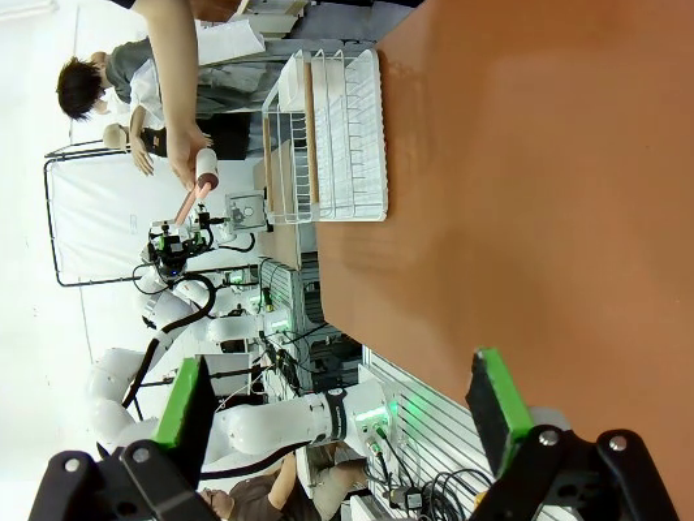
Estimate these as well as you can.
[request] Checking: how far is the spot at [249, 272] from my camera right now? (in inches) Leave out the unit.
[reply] 110.1
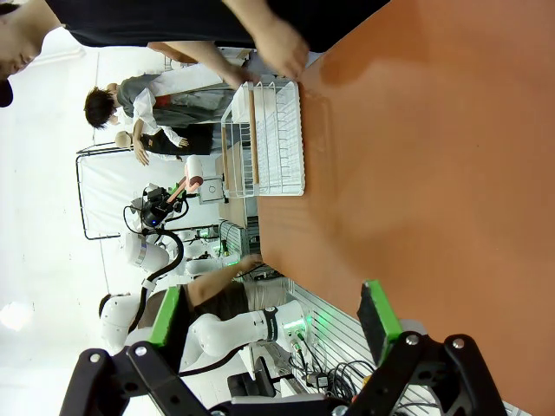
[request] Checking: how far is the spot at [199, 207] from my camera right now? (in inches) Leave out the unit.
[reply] 112.1
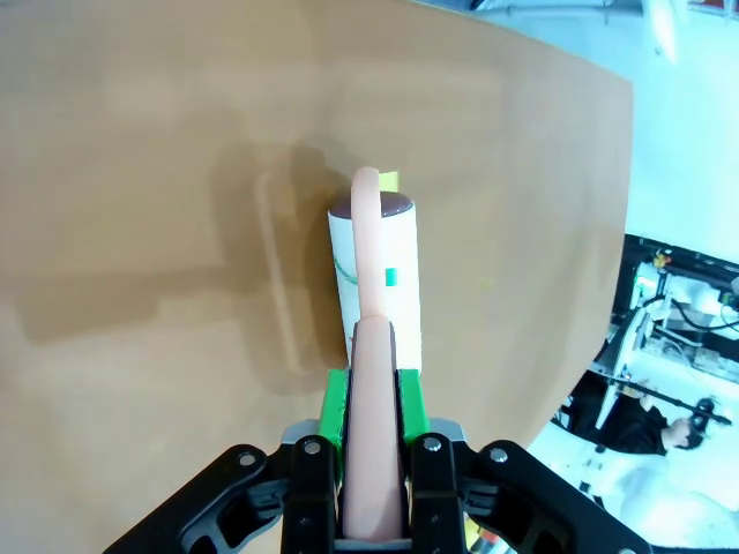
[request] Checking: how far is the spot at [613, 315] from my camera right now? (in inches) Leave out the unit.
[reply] 64.3
